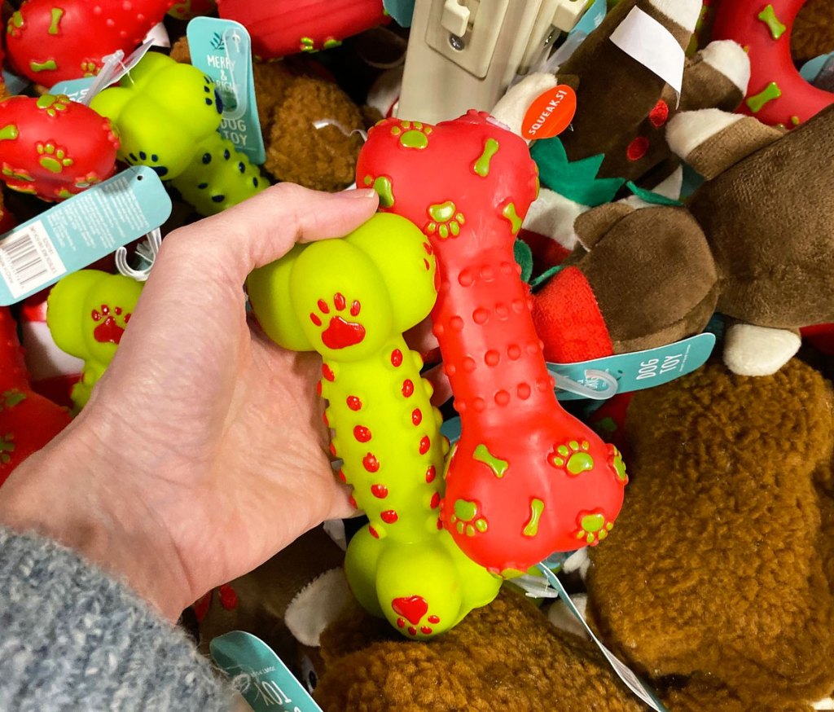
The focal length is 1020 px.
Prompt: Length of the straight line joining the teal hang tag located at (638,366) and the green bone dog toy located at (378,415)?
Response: approx. 10.9 cm

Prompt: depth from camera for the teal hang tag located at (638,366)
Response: approx. 39.2 cm

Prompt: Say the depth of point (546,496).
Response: approx. 34.2 cm

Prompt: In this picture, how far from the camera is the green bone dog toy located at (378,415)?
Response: approx. 34.7 cm

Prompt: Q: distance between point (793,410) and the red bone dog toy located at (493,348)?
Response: approx. 13.1 cm

